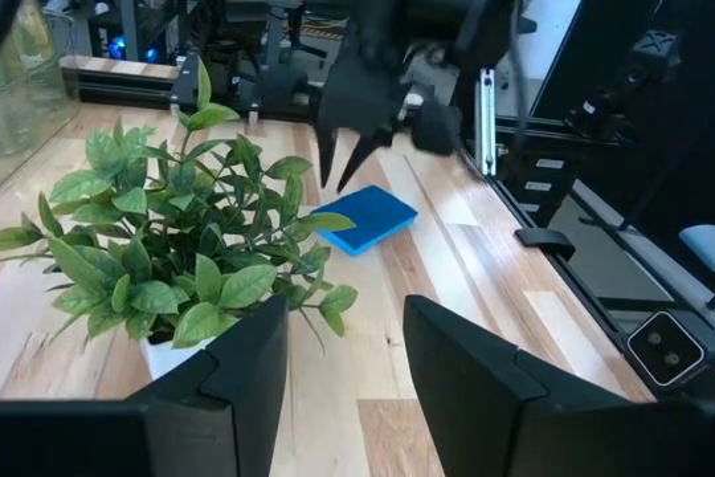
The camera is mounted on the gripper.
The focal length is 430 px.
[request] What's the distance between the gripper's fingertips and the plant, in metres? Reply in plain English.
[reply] The Euclidean distance from the gripper fingertips to the plant is 0.118 m.
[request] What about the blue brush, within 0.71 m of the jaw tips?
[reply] Yes
